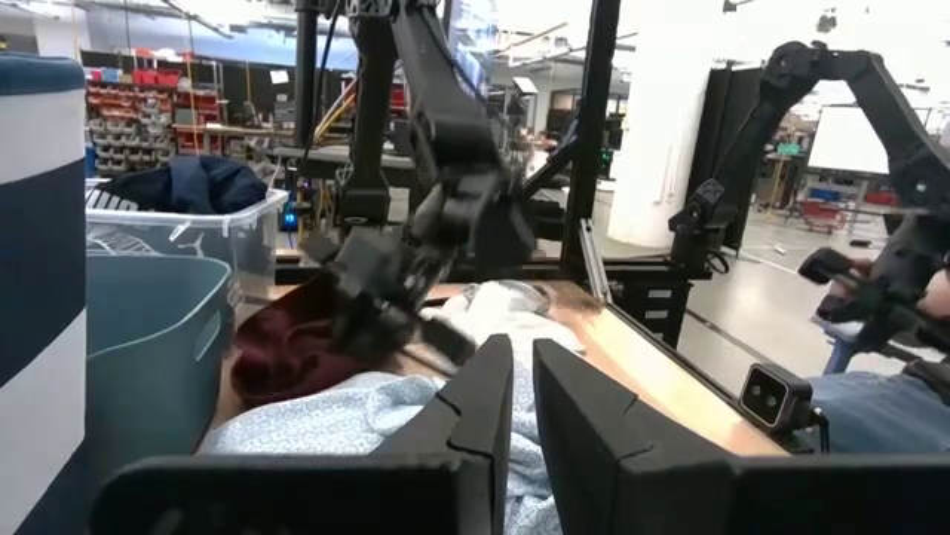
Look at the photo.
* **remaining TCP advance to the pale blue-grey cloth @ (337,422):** 17cm
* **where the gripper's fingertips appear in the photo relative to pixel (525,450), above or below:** Above
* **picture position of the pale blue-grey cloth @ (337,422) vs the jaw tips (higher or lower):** Lower
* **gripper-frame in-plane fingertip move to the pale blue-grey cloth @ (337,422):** Left: 10cm, down: 15cm
